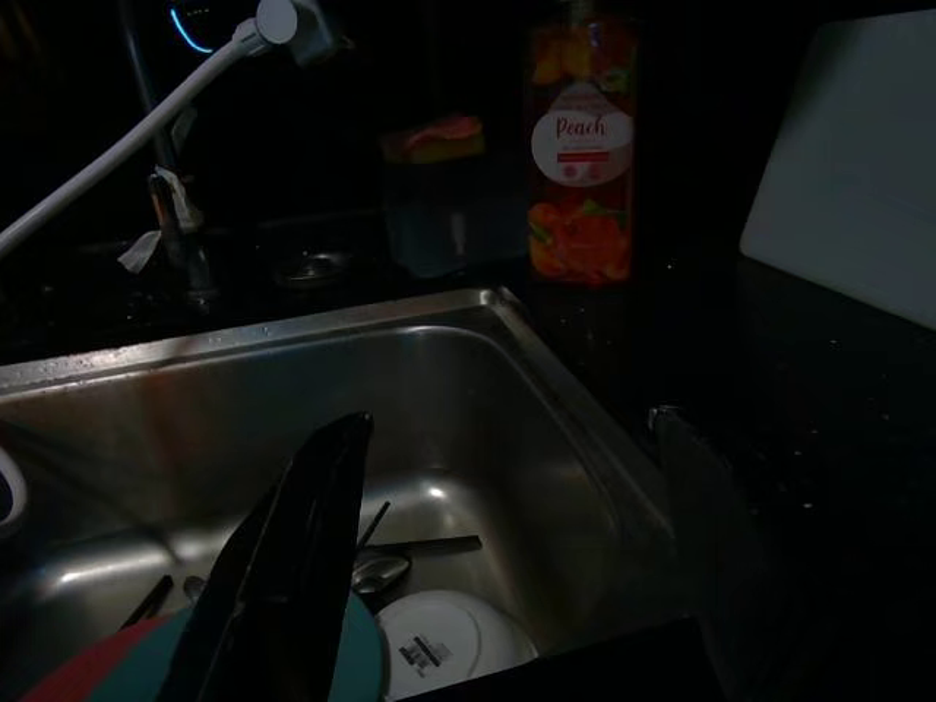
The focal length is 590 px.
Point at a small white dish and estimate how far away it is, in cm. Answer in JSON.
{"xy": [451, 641], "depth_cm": 41.2}
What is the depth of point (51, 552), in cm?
54.1
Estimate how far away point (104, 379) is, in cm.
51.0
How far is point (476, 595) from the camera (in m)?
0.499
